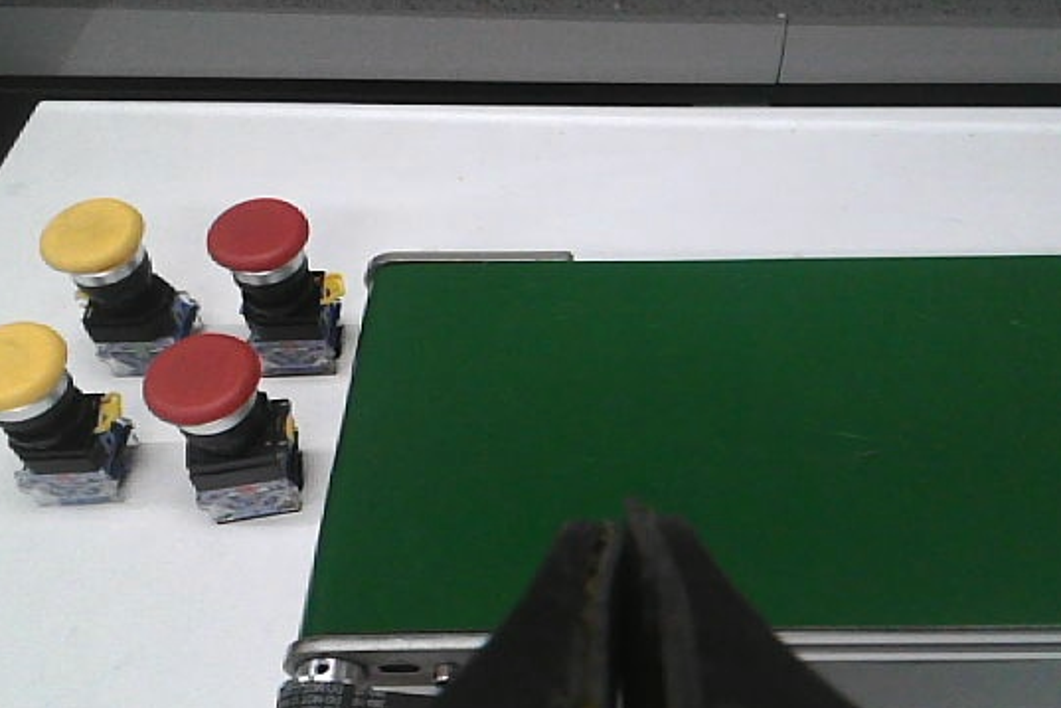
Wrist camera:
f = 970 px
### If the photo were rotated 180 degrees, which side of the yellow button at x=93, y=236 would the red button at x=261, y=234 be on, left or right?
Left.

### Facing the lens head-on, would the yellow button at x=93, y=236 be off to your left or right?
Right.

